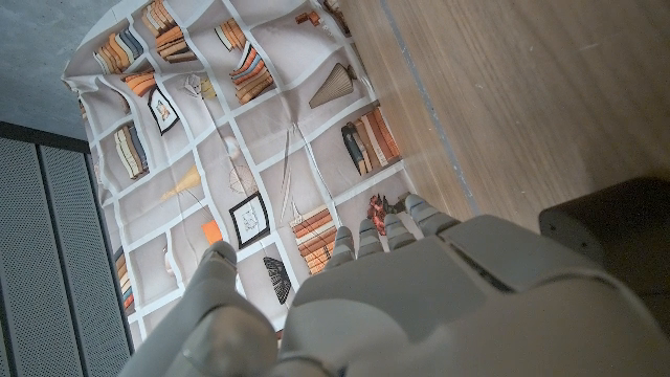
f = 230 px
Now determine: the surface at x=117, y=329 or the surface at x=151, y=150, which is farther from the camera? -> surface at x=117, y=329
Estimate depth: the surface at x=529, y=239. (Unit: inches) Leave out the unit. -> 2.5
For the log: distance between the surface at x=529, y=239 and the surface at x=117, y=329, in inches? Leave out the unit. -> 67.9
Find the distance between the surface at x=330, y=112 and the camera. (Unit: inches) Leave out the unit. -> 23.3
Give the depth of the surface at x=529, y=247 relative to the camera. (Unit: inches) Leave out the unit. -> 2.4
